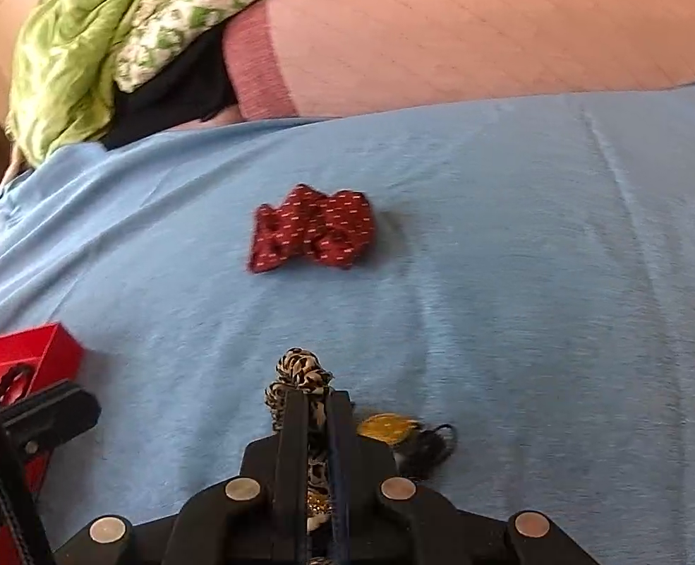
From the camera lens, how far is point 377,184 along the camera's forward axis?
0.35m

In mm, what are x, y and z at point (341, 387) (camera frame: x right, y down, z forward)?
(-3, 57, 229)

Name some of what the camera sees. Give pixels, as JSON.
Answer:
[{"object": "leopard-print hair band", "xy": [300, 372]}]

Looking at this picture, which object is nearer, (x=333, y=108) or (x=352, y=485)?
(x=352, y=485)

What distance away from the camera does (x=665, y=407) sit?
16.3 centimetres

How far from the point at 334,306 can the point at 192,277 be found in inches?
5.24

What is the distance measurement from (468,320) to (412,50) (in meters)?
0.35

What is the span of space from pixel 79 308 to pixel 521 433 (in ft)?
1.23

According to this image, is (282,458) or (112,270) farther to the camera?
(112,270)

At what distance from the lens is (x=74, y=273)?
0.39m

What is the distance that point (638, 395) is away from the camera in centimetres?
17.2

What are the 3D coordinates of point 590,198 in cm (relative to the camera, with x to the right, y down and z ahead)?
(17.7, -6.0, 27.3)

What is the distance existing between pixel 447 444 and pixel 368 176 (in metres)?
0.25

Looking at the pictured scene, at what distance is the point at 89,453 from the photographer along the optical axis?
0.766 feet

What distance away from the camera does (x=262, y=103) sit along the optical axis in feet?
1.75

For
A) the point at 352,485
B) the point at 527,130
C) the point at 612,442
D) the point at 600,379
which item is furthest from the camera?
the point at 527,130

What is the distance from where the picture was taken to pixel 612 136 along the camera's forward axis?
0.32 meters

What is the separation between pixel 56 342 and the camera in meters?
0.28
